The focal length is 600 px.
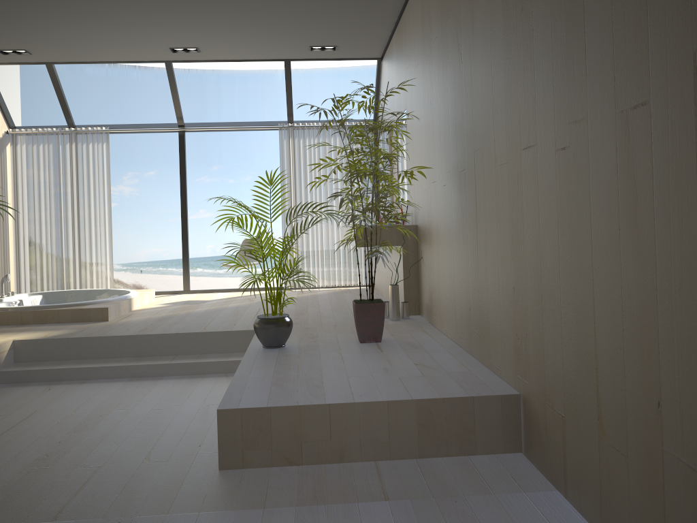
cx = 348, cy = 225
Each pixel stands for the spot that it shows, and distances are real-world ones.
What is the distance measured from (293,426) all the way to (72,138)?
603 cm

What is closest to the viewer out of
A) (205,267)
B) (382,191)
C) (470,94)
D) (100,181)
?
(470,94)

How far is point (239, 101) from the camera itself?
17.8m

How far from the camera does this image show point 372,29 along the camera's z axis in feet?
19.9

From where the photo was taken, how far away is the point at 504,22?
278 cm

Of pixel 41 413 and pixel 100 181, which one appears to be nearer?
pixel 41 413

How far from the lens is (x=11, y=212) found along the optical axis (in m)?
7.41

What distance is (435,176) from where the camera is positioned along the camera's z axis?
14.3 feet

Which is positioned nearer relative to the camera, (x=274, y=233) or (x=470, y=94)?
(x=470, y=94)

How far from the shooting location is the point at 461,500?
89.0 inches

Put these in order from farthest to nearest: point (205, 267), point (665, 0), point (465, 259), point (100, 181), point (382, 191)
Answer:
point (205, 267), point (100, 181), point (382, 191), point (465, 259), point (665, 0)

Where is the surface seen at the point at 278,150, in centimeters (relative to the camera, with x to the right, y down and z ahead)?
(-207, -221, 1792)

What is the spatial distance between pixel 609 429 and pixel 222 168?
16613 millimetres

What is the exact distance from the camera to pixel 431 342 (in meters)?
3.94

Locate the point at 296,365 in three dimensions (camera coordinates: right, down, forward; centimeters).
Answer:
(-30, 79, 342)

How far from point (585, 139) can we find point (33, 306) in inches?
199

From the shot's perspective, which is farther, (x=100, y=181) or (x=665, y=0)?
(x=100, y=181)

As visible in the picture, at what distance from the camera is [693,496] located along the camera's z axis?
150cm

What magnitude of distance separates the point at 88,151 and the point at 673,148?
7130mm

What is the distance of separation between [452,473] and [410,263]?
9.02ft

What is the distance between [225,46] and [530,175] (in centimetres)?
478

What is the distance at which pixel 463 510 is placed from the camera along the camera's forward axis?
85.8 inches

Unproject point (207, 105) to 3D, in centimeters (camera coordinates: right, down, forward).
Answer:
(-414, -350, 1766)
